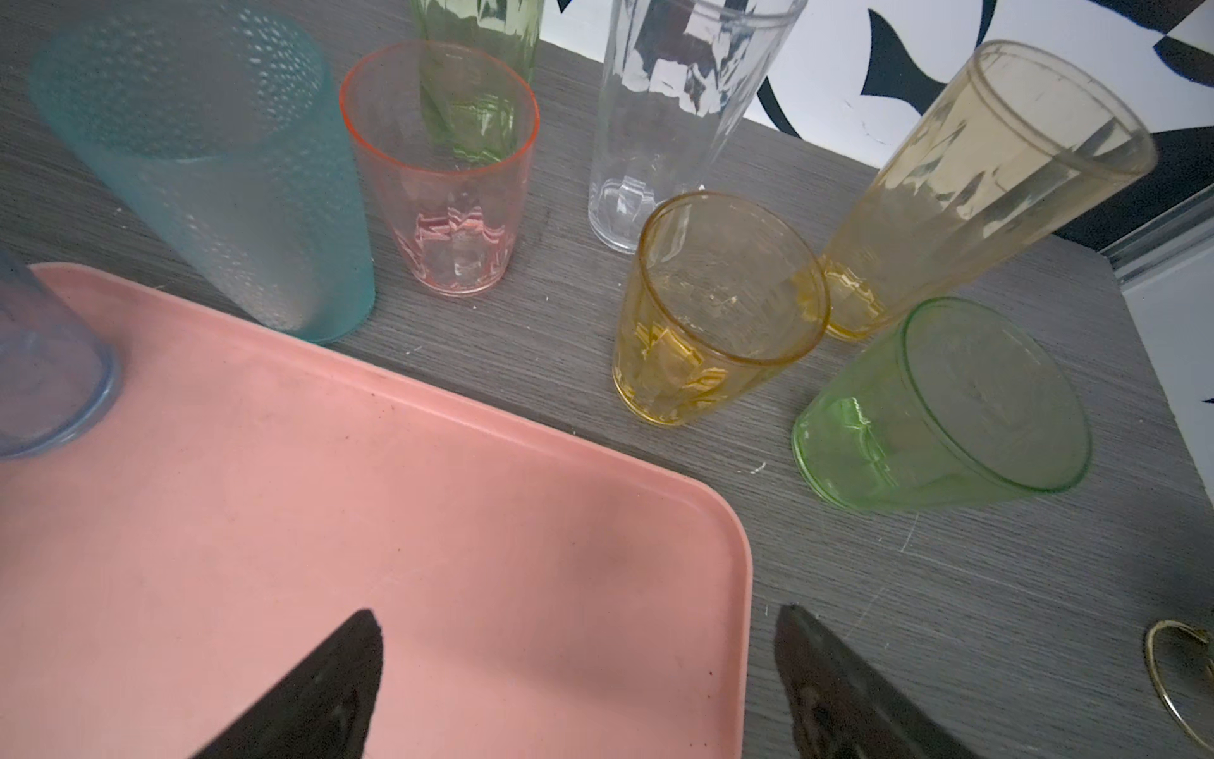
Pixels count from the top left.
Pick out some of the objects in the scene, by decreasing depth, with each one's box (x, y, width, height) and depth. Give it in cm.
pink plastic cup: [340, 40, 199, 256]; 20.2 cm
clear plastic cup: [589, 0, 217, 252]; 19.3 cm
pink tray: [0, 264, 752, 495]; 19.2 cm
green plastic cup: [792, 297, 300, 213]; 19.2 cm
amber plastic cup: [822, 41, 335, 300]; 17.4 cm
blue plastic cup: [30, 0, 344, 342]; 15.5 cm

